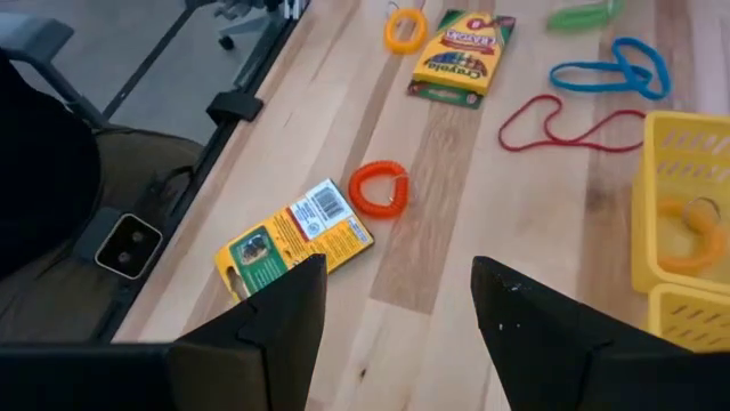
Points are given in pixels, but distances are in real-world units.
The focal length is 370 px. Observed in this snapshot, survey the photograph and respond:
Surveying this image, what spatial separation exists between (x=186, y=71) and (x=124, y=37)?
0.606 metres

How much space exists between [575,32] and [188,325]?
428mm

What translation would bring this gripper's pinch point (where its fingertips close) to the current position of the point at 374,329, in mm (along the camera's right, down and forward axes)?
(-4, 66, 147)

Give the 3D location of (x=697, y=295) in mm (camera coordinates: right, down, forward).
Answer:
(161, 43, 179)

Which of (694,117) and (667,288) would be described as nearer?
(667,288)

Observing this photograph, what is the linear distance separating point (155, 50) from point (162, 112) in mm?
482

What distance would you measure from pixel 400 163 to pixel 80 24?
2754 millimetres

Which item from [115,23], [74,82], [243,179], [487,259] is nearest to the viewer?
[487,259]

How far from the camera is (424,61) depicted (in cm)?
35.7

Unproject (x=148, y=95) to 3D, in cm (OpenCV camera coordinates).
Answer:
(-103.2, -52.9, 175.6)

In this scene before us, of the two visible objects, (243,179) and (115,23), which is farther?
(115,23)

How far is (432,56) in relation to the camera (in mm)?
357

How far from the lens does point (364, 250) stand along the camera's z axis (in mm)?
282

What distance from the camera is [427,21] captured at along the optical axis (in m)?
0.385

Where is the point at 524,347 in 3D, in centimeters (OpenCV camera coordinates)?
(3.3, 3.0, 7.8)

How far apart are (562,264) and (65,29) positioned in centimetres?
94.9

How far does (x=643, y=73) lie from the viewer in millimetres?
313

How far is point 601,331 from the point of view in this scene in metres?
0.063

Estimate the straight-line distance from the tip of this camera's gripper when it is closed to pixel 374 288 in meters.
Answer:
0.166

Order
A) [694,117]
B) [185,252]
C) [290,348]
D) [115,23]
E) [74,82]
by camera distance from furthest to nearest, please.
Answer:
[115,23]
[74,82]
[185,252]
[694,117]
[290,348]

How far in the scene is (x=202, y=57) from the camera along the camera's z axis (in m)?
1.820

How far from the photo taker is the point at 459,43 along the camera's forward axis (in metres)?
0.358

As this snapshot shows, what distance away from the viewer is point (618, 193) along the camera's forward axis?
0.270 meters

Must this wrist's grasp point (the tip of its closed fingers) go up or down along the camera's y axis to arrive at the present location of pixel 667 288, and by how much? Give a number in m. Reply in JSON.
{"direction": "down", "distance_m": 0.022}

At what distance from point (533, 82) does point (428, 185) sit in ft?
0.463

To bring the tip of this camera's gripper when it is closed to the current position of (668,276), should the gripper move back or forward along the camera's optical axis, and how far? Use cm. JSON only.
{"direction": "forward", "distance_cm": 7.6}

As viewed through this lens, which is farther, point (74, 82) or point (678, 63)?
point (74, 82)
